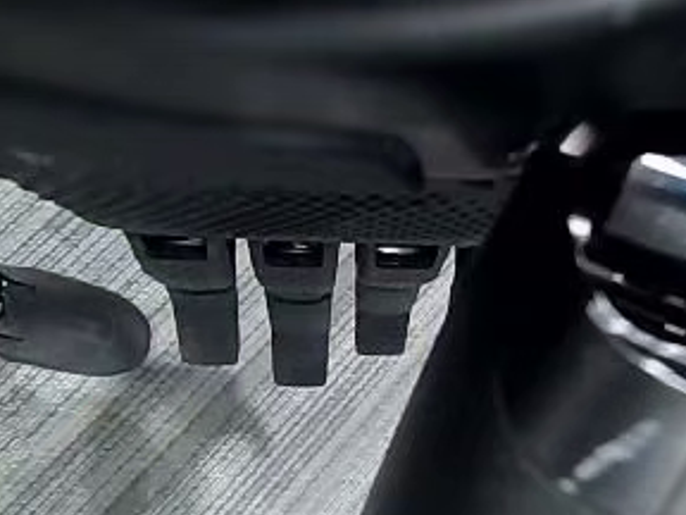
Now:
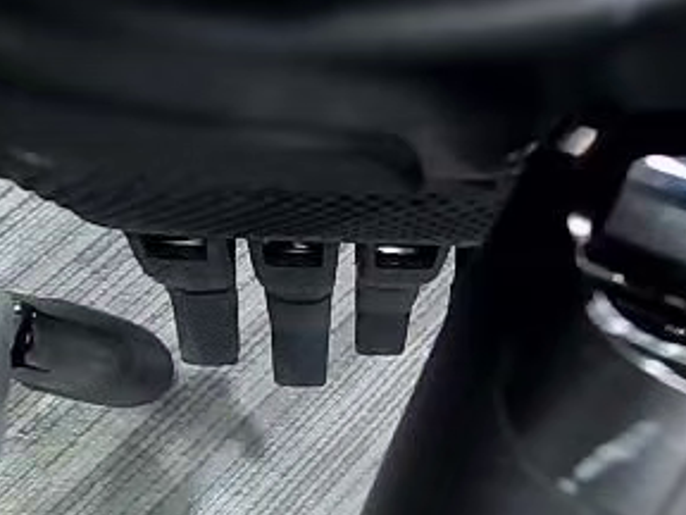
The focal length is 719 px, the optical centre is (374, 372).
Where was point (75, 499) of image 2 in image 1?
[58, 469]
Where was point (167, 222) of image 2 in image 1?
on the gripper
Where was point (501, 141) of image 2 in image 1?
on the gripper
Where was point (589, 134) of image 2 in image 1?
on the gripper
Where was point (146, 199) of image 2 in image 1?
on the gripper
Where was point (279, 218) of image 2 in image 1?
on the gripper
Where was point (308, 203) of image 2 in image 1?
on the gripper
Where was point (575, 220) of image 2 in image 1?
on the gripper
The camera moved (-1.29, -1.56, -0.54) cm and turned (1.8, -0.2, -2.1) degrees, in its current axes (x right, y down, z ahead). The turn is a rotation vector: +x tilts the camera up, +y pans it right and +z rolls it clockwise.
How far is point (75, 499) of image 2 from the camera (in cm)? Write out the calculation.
Match in image 1: (58, 469)
Lens distortion: small
Without the rotation = (58, 469) rotated by (-1.8, 0.2, 2.1) degrees = (56, 480)
Disparity in x = 56 - 75 = -19 px
Pixels from centre = 56 - 374 = -318 px
Depth = (focal length × move right - pixels from centre × move ahead) / disparity = (719 × (-1.29) - (-318) × (-0.54)) / (-19) = (-927.51 - 171.72) / (-19) = -1099.23 / (-19) = 57.9 cm
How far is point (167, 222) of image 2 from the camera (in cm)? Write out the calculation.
Match in image 1: it moves with the camera, so can't triangulate
Estimated depth ≈ 9.6 cm
